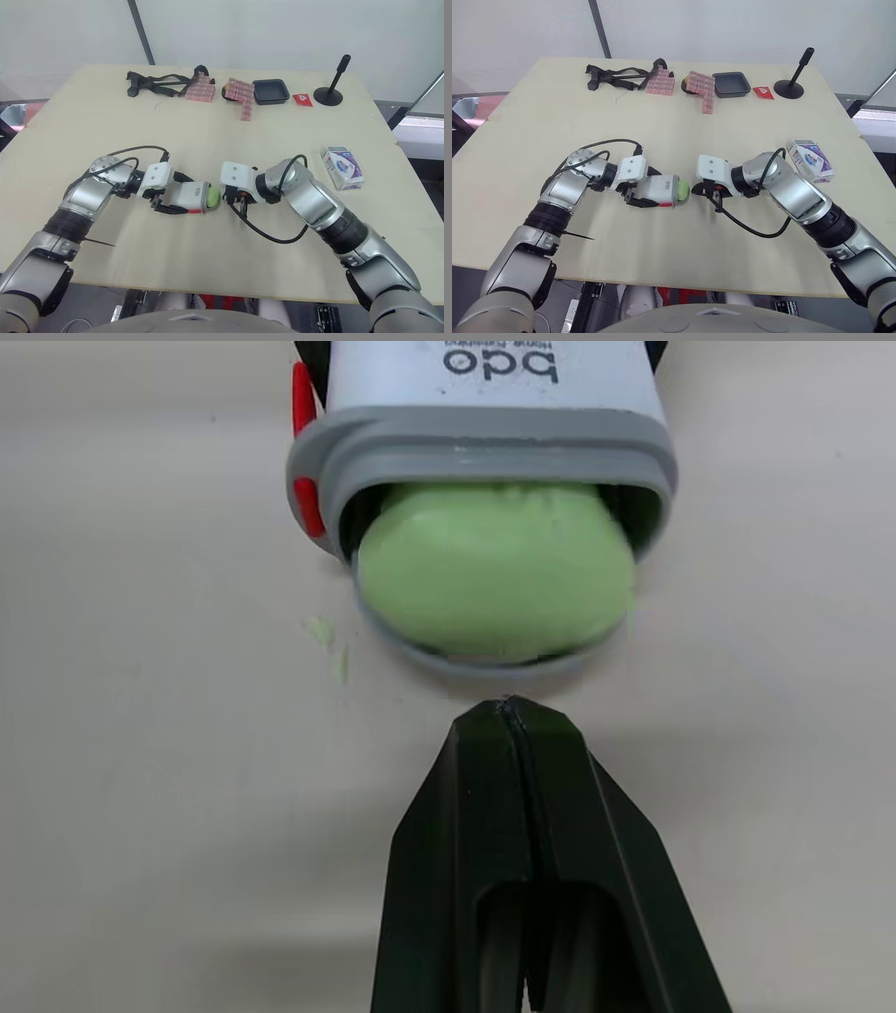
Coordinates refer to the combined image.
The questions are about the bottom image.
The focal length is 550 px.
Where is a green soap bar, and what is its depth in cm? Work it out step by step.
Position in the image: (490, 567)
Endpoints: (357, 575), (636, 575)
Size in the image = 636 - 357 = 279 px
True size ~ 5.1 cm
Distance from the camera = focal length * true size / size in the image = 550 * 5.1 / 279 = 10.1 cm
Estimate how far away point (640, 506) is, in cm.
10.3
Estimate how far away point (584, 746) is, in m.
0.07
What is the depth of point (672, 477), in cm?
10.0
